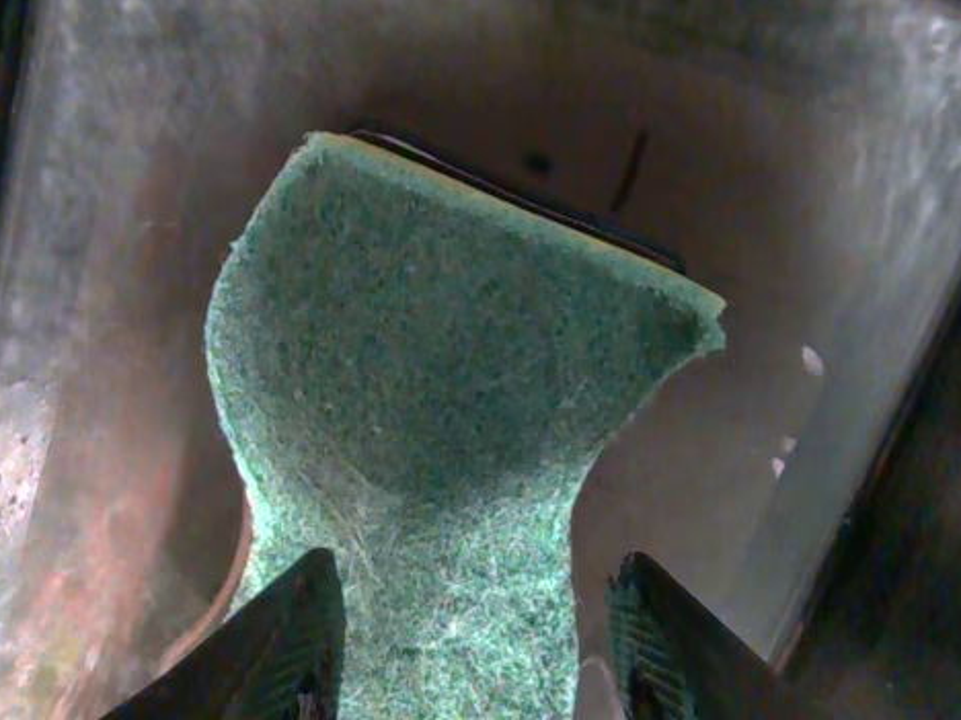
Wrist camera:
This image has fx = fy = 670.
how much further forward from the jaw tips to the green sponge -> about 0.021m
what's the in-plane offset to the green sponge from the tool tip's line -> left by 0.004m and up by 0.029m
